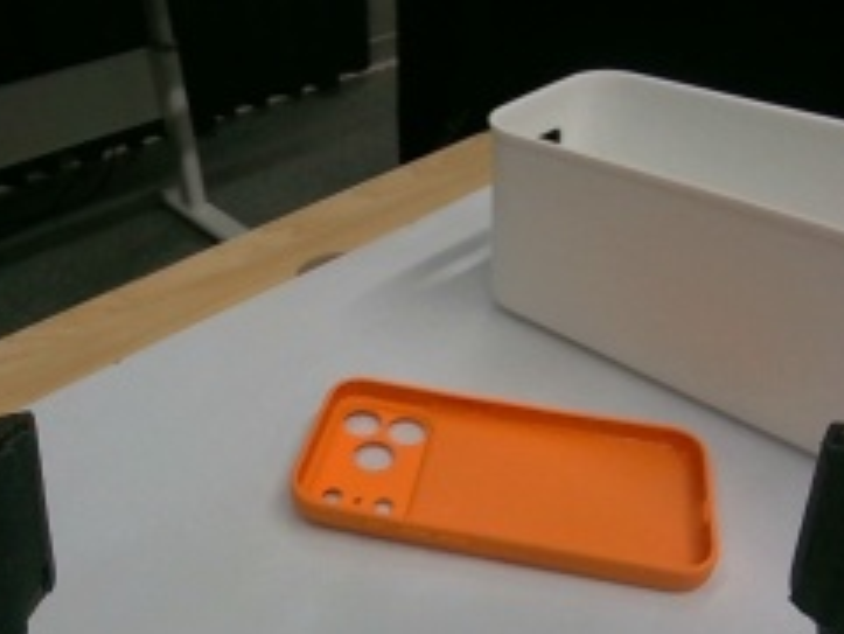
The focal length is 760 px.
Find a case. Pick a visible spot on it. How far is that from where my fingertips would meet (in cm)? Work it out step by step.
Where the fingertips would meet: at (415, 468), depth ≈ 11.4 cm
Case: at (509, 481), depth ≈ 29.7 cm
Ahead = object depth − fingertip depth = 29.7 − 11.4 = 18.3 cm
Right of the fingertips ≈ 5.2 cm
Down from the fingertips ≈ 1.7 cm
Total distance = √(ahead² + right² + down²) = √(18.3² + 5.2² + 1.7²) = 19.1 cm
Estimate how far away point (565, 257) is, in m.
0.33
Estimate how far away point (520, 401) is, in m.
0.33
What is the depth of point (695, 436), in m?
0.30
